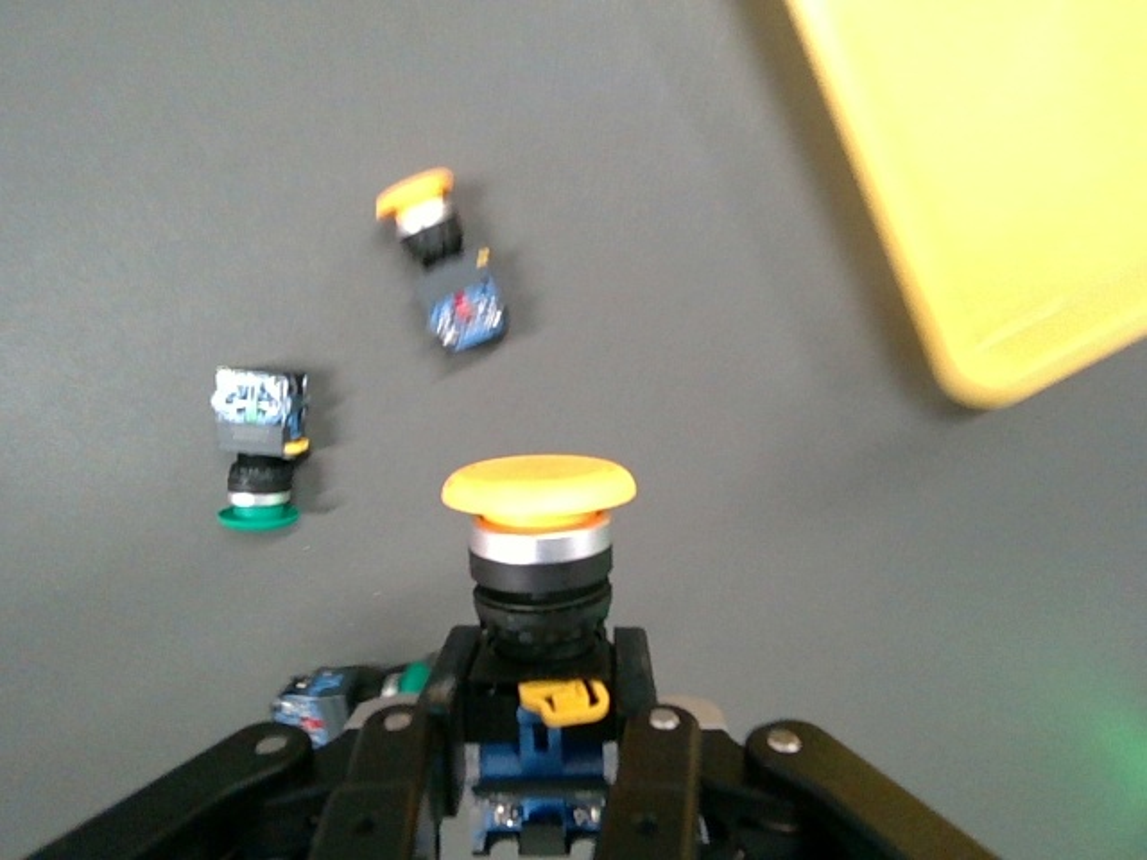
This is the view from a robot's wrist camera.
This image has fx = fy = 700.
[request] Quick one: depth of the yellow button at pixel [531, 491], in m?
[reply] 0.131m.
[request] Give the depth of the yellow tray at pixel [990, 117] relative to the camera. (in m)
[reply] Somewhere near 0.345m.
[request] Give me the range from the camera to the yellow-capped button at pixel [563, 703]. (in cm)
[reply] Depth: 12.4cm.
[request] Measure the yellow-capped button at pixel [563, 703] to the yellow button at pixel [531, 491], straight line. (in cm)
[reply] Best guess: 3.9cm.
